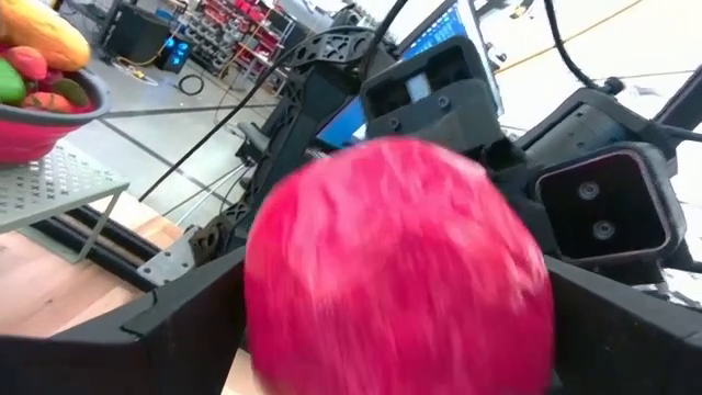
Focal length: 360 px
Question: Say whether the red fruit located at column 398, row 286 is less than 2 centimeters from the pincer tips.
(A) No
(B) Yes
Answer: A

